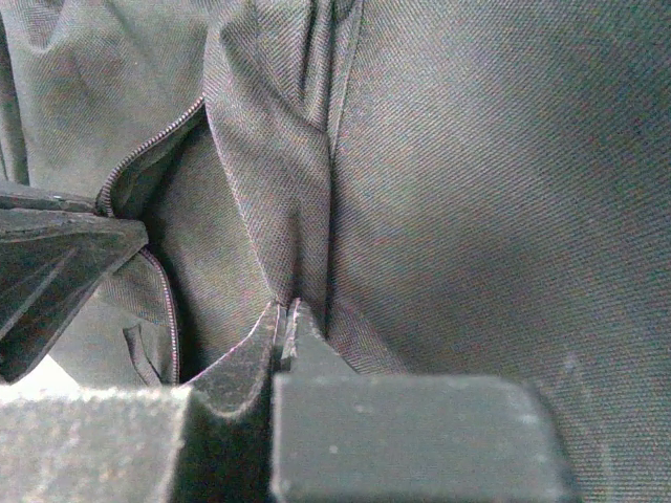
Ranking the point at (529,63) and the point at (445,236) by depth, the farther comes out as the point at (445,236).
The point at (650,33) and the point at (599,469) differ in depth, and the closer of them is the point at (650,33).
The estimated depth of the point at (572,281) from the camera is 5.0 in.
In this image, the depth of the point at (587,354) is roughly 5.1 in.
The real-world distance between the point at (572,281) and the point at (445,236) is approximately 1.5 in.
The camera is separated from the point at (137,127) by 8.0 in.
